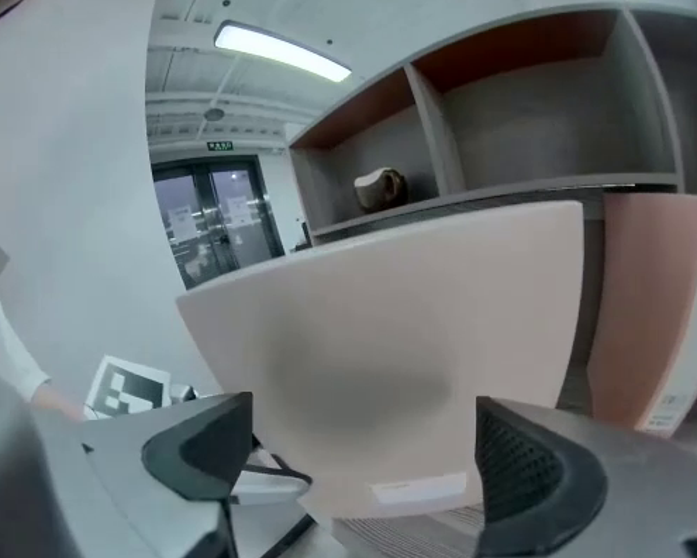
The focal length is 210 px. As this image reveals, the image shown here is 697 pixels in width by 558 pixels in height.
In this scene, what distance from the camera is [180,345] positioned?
15.89 inches

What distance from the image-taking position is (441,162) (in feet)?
0.861

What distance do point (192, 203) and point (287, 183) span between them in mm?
1729

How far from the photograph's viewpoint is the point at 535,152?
0.257 m

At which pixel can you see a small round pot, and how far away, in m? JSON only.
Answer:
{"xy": [382, 189], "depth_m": 0.355}

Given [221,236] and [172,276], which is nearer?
[172,276]

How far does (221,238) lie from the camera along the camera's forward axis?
115.64 inches

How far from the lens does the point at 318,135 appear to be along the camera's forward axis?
1.421 feet

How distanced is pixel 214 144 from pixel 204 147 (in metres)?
0.271

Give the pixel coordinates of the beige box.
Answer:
(394, 344)

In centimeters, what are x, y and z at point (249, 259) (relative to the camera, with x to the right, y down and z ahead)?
(-157.8, -31.7, 325.6)

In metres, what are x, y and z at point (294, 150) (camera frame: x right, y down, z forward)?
(-0.126, -0.304, 0.458)

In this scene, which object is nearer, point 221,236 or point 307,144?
point 307,144

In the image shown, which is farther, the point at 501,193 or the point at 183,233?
the point at 183,233

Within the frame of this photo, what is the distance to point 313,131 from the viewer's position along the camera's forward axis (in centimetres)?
40.6

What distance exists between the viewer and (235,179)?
10.032ft

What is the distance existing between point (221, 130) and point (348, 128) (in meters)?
3.215

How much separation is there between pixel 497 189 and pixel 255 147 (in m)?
3.677

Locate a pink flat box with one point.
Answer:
(663, 314)

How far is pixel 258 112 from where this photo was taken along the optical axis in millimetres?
2200
